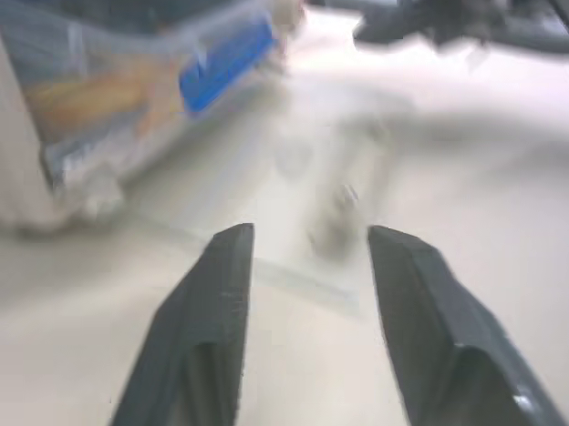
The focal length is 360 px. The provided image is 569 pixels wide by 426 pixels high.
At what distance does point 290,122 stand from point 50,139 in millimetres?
201

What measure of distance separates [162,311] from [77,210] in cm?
14.9

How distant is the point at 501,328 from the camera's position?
6.1cm

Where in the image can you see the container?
[177, 76]

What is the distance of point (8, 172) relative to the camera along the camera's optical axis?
16.0 cm

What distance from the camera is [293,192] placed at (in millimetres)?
247

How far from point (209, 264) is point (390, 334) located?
0.04m

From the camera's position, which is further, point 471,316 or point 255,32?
point 255,32

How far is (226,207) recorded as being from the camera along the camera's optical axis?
229mm

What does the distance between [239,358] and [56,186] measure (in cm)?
14.7

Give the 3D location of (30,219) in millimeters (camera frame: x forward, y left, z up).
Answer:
(176, 125, -3)

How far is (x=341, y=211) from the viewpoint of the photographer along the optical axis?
233mm

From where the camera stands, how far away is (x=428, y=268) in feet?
0.23

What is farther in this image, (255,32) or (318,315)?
(255,32)

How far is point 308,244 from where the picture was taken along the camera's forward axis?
0.21 m

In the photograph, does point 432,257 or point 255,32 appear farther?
point 255,32

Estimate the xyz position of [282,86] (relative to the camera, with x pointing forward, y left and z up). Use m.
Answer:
(0.383, 0.003, 0.135)

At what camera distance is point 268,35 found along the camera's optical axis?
0.986 feet
